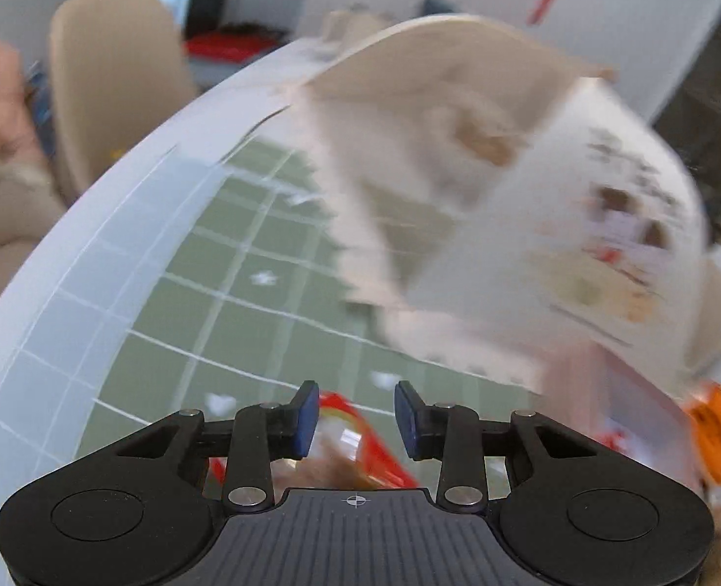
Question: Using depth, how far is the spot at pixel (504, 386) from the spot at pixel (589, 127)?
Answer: A string stretched from the spot at pixel (504, 386) to the spot at pixel (589, 127) would measure 9.3in.

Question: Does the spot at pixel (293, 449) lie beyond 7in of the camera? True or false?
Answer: false

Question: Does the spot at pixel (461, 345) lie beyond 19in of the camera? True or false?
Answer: false

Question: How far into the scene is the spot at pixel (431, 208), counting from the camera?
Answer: In camera coordinates, the spot at pixel (431, 208) has a depth of 15.8in.

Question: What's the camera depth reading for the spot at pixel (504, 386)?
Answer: Looking through the camera, the spot at pixel (504, 386) is about 11.1in away.

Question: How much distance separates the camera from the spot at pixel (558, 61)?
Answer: Seen from the camera, the spot at pixel (558, 61) lies at a depth of 14.7in.

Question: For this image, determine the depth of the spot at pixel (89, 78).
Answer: From where the picture was taken, the spot at pixel (89, 78) is about 18.4in away.

